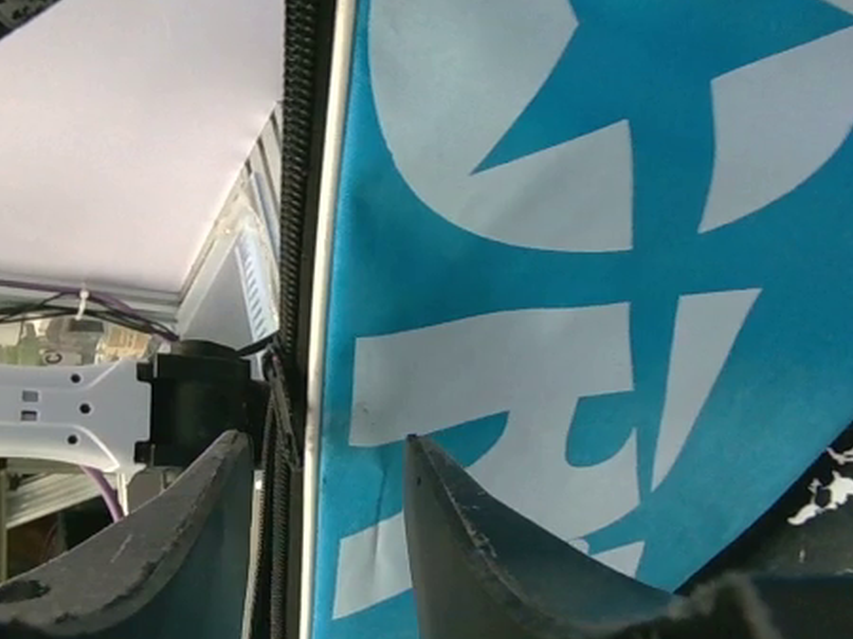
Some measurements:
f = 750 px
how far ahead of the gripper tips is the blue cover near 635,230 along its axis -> About 4.1 cm.
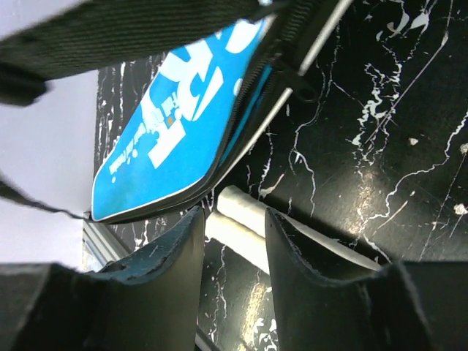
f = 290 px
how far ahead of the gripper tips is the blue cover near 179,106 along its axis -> About 20.4 cm.
